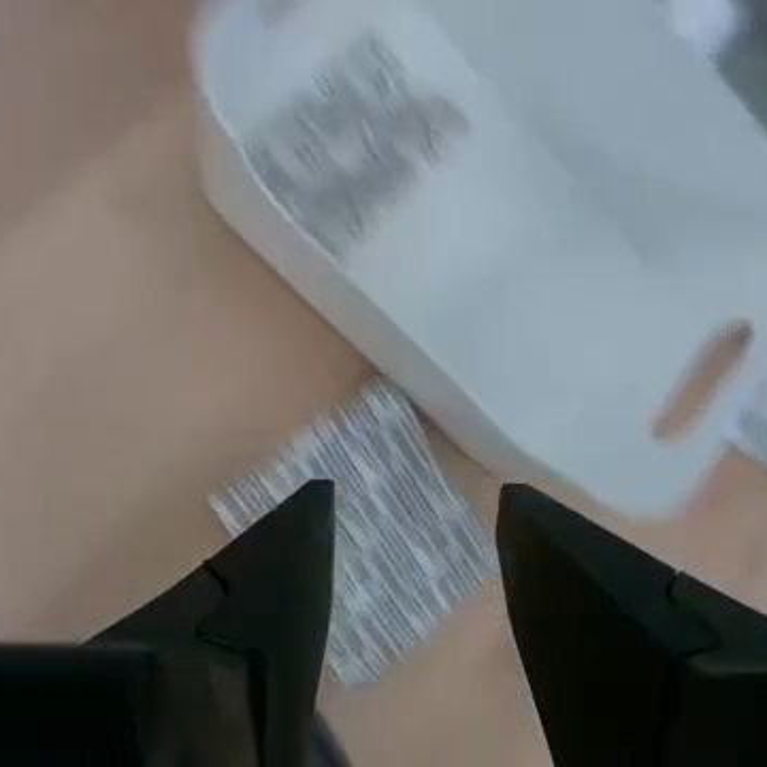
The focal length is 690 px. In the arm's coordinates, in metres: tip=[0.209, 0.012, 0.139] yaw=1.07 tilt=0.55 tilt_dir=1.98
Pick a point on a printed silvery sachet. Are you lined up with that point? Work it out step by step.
Printed silvery sachet: at (356, 523)
Going straight down, the gripper lands at: (234, 473)
Offset right in the picture ≈ 0.046 m
Offset up in the picture ≈ -0.019 m
Picture right, in the arm's axes = (cos(yaw), sin(yaw)) = (cos(1.07), sin(1.07)) = (0.480, 0.877)
Picture up, in the arm's axes = (-sin(yaw), cos(yaw)) = (-0.877, 0.480)
Move = offset right × picture right + offset up × picture up = 0.046 × (0.480, 0.877) + (-0.019) × (-0.877, 0.480) = (0.039, 0.031) m
Goal = tip + move = (0.209, 0.012) + (0.039, 0.031) = (0.248, 0.043) m
Length of the move = √(0.039² + 0.031²) = 0.050 m
Lined up (within 0.02 m)? 0.050 ≥ 0.02, so no
